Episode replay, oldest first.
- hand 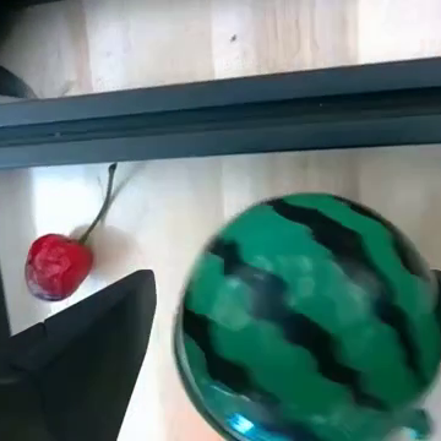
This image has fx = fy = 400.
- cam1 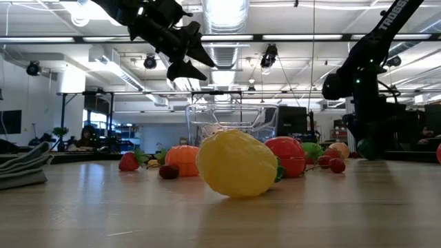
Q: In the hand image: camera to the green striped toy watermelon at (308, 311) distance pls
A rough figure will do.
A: 7 centimeters.
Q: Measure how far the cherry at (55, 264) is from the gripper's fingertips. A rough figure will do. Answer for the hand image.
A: 8 centimeters.
